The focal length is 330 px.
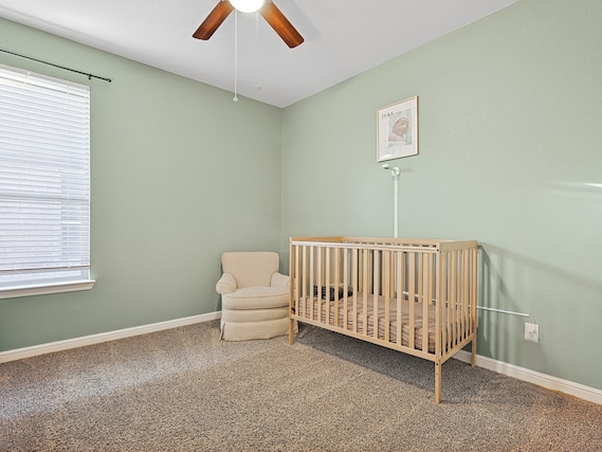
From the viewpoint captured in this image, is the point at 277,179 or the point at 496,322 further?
the point at 277,179

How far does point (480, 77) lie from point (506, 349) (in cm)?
181

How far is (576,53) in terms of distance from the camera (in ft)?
6.00

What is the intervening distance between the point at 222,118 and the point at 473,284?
2.74 meters

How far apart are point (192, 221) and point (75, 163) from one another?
103 centimetres

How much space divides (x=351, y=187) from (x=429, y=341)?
1.60 m

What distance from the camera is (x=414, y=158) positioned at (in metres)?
2.58

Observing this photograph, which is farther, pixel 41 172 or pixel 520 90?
pixel 41 172

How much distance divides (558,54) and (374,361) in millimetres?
2228

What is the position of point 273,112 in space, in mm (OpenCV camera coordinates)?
(-319, -1314, 3783)

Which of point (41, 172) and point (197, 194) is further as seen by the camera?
point (197, 194)

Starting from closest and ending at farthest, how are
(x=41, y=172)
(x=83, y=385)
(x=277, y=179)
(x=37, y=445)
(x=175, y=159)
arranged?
(x=37, y=445), (x=83, y=385), (x=41, y=172), (x=175, y=159), (x=277, y=179)

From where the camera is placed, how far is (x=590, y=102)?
1.78m

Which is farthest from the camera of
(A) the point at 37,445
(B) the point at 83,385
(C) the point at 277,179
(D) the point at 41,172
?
(C) the point at 277,179

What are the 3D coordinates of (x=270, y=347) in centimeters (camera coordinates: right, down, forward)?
(-24, 96, 258)

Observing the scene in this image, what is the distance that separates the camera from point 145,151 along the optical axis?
9.38 ft

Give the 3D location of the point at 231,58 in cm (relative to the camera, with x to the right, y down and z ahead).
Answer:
(-59, -142, 276)

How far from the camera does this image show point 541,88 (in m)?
1.95

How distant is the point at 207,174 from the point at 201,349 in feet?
5.42

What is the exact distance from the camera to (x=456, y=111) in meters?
2.33

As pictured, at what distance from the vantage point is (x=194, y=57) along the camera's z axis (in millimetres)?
2746

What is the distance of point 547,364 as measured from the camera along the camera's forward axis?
1.94 metres

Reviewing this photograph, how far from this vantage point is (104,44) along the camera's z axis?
101 inches
